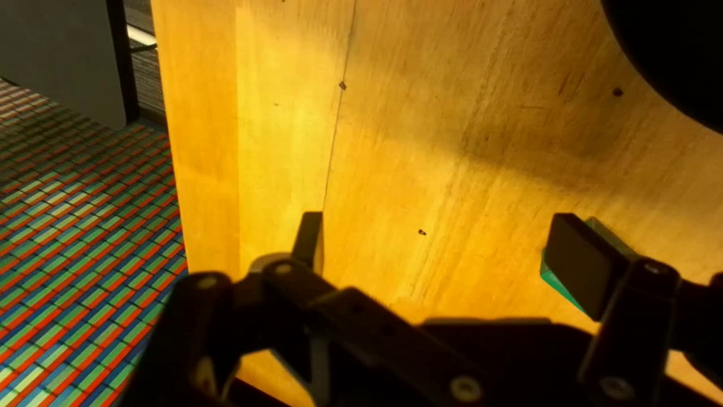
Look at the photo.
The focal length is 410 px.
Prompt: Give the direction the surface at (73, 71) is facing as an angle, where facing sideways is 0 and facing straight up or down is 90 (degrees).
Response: 88 deg

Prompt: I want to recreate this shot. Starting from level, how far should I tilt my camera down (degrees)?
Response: 48 deg

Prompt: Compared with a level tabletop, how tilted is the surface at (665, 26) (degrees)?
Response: 72 deg

